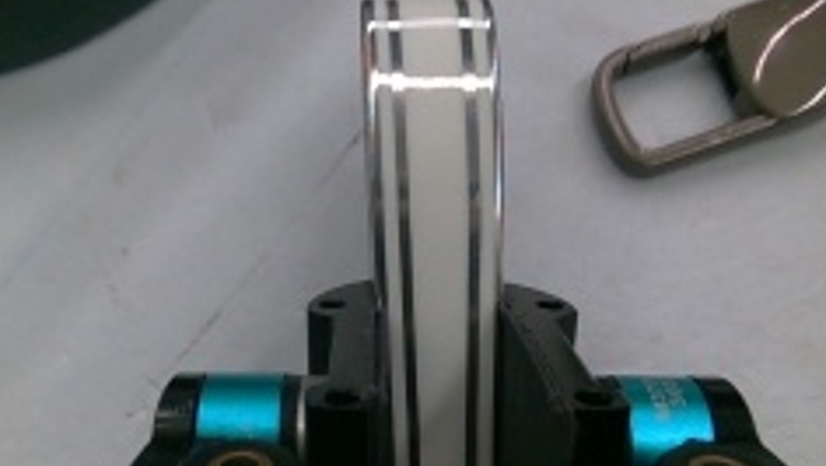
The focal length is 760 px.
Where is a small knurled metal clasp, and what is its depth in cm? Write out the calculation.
Location: (796, 50)
Opposite edges: (718, 18), (759, 134)
Apparent size = √((759 - 718)² + (134 - 18)²) = 123 px
Physical size ≈ 2.0 cm
Depth = focal length · physical size / apparent size = 760 · 2.0 / 123 = 12.4 cm
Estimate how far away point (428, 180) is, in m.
0.087
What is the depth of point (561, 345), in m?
0.084
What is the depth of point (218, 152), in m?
0.134
